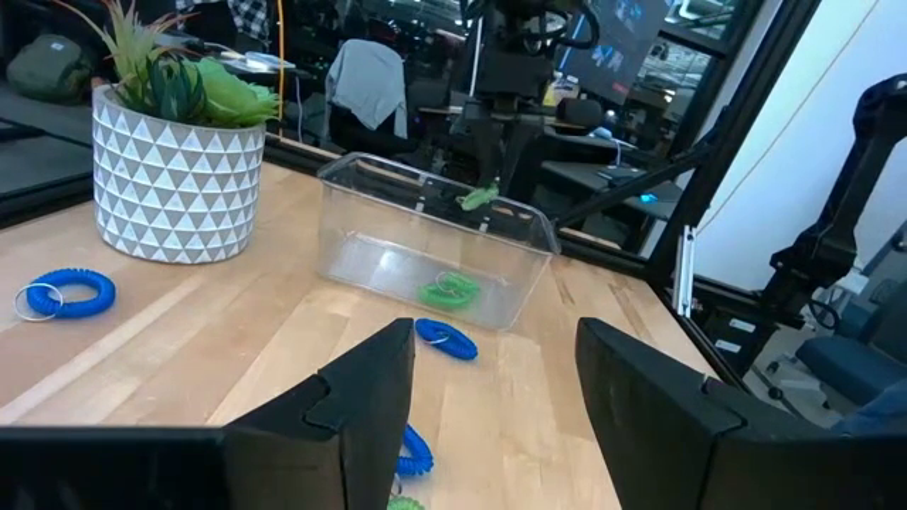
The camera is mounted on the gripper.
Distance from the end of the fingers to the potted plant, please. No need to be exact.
0.36 metres.
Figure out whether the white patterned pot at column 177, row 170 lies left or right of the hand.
Left.
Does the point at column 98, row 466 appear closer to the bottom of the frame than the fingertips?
Yes.
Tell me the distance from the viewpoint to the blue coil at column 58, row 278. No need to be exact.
0.33 metres.
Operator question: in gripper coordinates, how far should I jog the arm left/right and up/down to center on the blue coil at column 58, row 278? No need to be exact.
Left 0.30 metres, down 0.07 metres.
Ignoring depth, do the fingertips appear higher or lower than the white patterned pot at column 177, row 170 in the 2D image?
Lower.
